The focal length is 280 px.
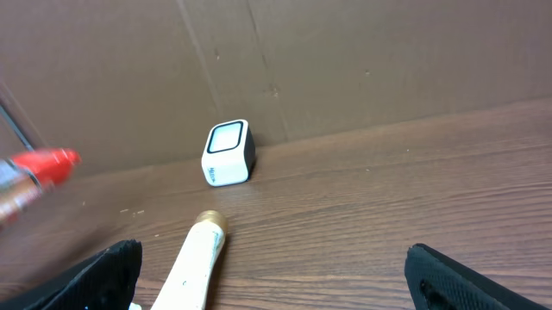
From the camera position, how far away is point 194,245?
34.6cm

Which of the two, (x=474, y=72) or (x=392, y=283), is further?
(x=474, y=72)

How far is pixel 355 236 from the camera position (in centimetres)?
34.1

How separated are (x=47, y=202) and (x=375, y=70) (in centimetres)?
90.2

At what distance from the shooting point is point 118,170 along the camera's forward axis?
866mm

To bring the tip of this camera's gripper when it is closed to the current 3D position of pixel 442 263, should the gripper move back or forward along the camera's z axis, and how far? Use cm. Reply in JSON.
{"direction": "back", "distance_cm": 2.0}

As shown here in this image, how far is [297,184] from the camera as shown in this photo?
1.596 ft

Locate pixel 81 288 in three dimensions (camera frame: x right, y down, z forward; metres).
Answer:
(-0.047, 0.033, 0.068)

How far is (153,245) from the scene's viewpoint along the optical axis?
443 mm

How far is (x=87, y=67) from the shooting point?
714 mm

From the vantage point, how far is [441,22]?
19.65 inches

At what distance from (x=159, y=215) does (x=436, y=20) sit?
2.042 ft

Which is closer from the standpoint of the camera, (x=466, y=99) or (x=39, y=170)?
(x=39, y=170)

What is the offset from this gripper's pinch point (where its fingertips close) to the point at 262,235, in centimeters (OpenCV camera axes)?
(-1.5, 8.0, 29.7)

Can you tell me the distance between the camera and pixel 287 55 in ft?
1.924

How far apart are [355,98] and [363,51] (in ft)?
0.317

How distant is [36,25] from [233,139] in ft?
1.964

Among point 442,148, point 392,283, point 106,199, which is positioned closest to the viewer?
point 392,283

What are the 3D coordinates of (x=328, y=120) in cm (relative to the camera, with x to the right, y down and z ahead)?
(12.4, -7.4, 63.5)

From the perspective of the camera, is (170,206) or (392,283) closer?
(392,283)

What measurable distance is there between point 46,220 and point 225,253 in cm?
54.8

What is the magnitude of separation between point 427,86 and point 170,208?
55.9 centimetres

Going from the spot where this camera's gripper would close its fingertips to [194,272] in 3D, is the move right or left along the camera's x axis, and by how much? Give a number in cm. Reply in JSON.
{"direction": "left", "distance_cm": 8.8}

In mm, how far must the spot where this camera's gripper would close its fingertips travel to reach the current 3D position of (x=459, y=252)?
273

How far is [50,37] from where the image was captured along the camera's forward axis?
69.8 cm

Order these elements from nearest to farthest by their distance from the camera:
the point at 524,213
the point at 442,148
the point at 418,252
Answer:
the point at 418,252, the point at 524,213, the point at 442,148

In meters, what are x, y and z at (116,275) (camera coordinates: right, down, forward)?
(-0.047, 0.036, 0.082)
